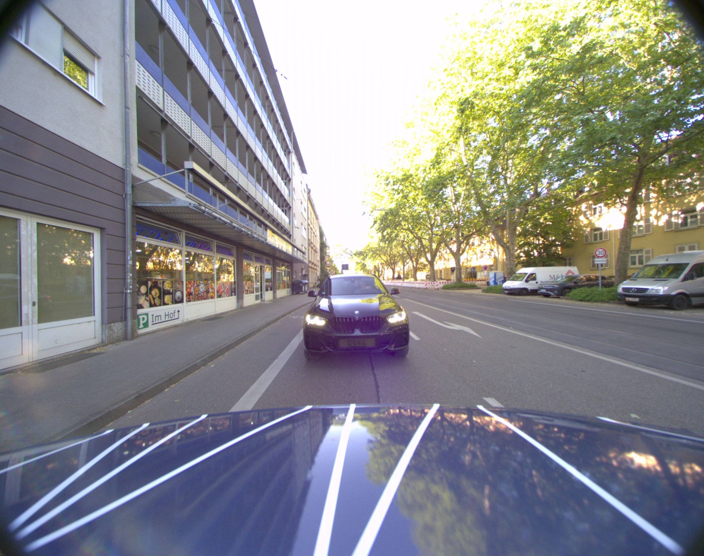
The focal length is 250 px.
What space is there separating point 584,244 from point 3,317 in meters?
40.8

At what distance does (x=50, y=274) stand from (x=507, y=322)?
11.8 meters

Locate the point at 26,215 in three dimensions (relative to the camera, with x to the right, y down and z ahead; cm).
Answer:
(-516, -103, 390)

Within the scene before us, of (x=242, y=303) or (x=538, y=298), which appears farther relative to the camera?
(x=538, y=298)

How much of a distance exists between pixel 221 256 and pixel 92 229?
24.2ft

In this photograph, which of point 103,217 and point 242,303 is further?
point 242,303

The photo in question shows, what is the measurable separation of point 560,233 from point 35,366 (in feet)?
121

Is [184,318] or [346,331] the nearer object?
[346,331]

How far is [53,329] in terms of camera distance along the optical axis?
14.3 feet

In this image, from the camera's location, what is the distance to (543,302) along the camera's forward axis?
15.8 metres

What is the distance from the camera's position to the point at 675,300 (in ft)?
35.5

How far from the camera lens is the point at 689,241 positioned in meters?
19.9

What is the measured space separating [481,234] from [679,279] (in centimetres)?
3127

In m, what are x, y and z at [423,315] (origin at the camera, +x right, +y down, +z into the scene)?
(3.10, 1.51, 10.95)

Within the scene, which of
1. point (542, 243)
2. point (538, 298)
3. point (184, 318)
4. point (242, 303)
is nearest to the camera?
point (184, 318)

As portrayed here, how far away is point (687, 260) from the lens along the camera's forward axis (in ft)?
36.5

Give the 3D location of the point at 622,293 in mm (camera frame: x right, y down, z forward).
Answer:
(13269, 620, 12178)

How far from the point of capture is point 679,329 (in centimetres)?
725

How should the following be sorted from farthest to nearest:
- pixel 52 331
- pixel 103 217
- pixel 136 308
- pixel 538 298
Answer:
pixel 538 298, pixel 136 308, pixel 103 217, pixel 52 331

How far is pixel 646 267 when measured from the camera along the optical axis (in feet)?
40.3

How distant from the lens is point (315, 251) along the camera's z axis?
45642 mm

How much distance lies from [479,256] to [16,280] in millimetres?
55416

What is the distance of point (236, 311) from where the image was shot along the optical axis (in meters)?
11.6
